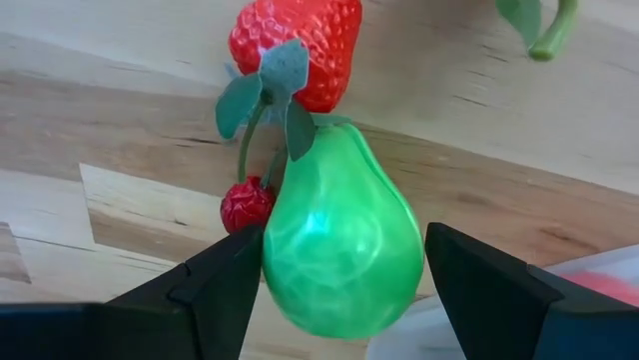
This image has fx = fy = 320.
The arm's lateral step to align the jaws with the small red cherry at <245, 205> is 0.04 m to the left.
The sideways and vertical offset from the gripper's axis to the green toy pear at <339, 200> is 0.01 m to the left and 0.02 m up.
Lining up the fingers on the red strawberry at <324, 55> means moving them 0.01 m to the left and 0.06 m up.
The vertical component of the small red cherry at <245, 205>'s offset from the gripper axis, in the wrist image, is 0.01 m up.
